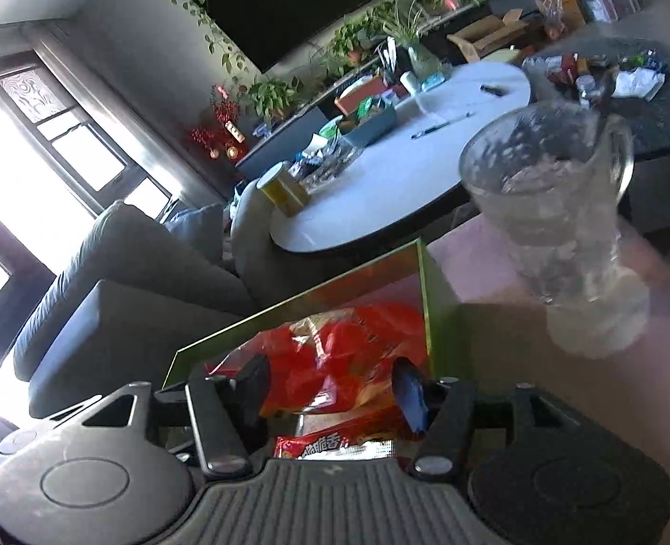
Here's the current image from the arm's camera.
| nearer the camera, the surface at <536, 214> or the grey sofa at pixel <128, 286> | The surface at <536, 214>. |
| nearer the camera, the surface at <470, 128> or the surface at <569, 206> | The surface at <569, 206>. |
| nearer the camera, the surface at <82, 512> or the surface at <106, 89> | The surface at <82, 512>. |
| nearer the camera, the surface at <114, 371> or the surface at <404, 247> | The surface at <404, 247>. |
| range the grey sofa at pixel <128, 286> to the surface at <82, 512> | 52.2 cm. |
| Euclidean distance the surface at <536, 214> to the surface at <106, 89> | 251.4 cm. |
